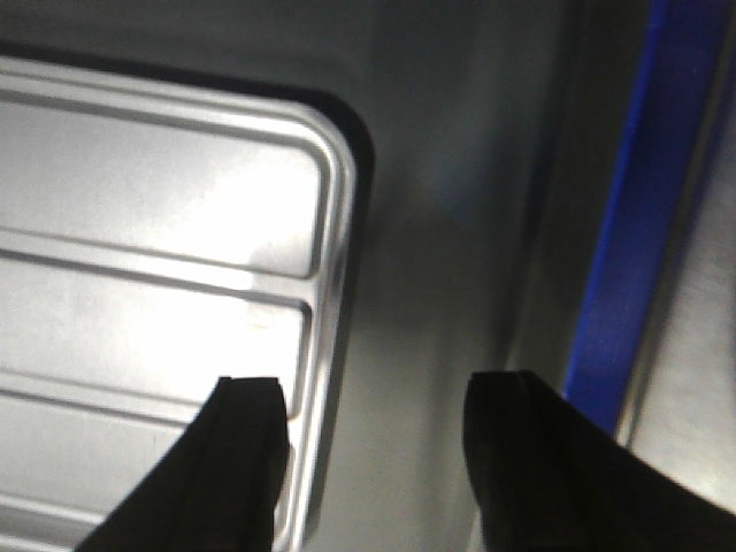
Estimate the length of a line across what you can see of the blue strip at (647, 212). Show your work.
Actual size ≈ 1.7 cm
Edges: (607, 203), (673, 218)
Apparent size = sqrt((673 - 607)^2 + (218 - 203)^2) = 68 px
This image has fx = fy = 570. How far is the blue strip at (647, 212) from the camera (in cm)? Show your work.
Distance = focal length * actual size / apparent size = 570 * 1.7 / 68 = 14.2 cm
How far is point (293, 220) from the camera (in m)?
0.144
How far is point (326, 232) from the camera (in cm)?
14.3
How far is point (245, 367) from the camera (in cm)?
15.7
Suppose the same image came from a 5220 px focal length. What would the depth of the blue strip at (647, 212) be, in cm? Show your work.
Distance = focal length * actual size / apparent size = 5220 * 1.7 / 68 = 130.5 cm
